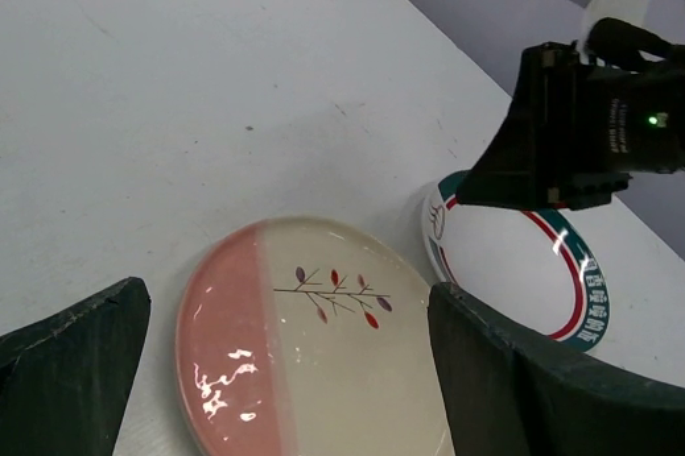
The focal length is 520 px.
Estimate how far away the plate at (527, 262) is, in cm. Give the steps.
Physical size ≈ 20.1 cm
Edges: (423, 212), (609, 300)
Size in pixels = sqrt((609 - 423)^2 + (300 - 212)^2) = 206 px
Distance from the camera = focal length * physical size / size in pixels = 520 * 20.1 / 206 = 50.7 cm
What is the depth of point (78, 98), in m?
0.420
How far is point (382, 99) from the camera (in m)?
0.574
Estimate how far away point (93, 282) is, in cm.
33.8
